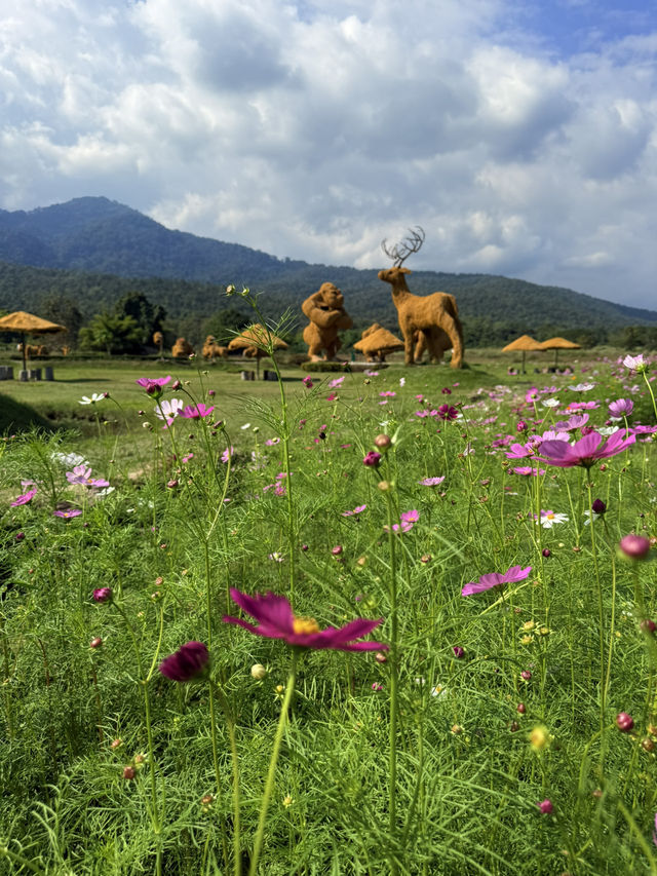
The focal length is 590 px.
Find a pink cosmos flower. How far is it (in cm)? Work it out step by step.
Pixel: (300, 626)
Endpoints: (224, 616), (386, 647)
Size in pixels = √((386 - 224)² + (647 - 616)²) = 165 px
Physical size ≈ 7.7 cm
Depth = focal length × physical size / size in pixels = 590 × 7.7 / 165 = 27.5 cm
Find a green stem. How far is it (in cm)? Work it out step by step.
Pixel: (273, 763)
Endpoints: (250, 874), (296, 650)
Size in pixels = √((296 - 250)² + (874 - 650)²) = 229 px
Physical size ≈ 10.3 cm
Depth = focal length × physical size / size in pixels = 590 × 10.3 / 229 = 26.5 cm
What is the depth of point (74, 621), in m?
0.412
